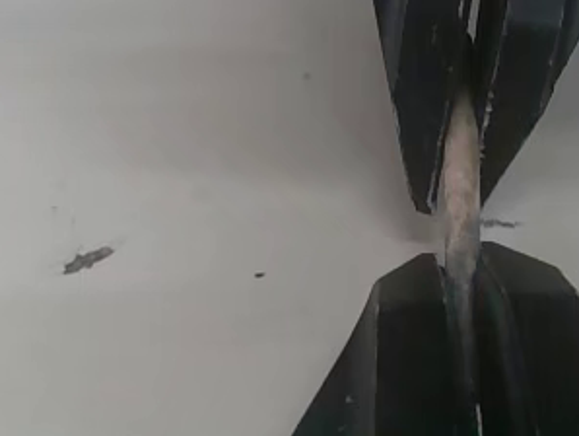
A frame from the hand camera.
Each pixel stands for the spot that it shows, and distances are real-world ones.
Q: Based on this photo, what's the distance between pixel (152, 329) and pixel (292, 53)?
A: Straight line: 52 millimetres.
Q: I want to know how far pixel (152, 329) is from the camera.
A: I'd say 108 millimetres.
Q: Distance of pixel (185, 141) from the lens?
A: 124 millimetres or so.
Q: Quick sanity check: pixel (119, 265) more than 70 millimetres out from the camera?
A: yep
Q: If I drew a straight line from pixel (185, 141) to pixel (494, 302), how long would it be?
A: It comes to 63 millimetres.
